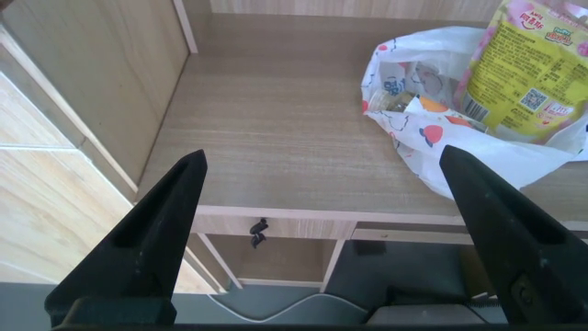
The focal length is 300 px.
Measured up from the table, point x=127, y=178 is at 0.023 m.
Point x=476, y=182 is 0.282 m above the table.
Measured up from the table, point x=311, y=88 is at 0.000 m.
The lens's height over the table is 0.368 m.
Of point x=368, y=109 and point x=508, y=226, point x=368, y=109 is lower.
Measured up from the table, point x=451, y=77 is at 0.020 m.
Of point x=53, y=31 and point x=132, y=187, point x=53, y=31 is higher.
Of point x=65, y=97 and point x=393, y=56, point x=65, y=97 is higher.
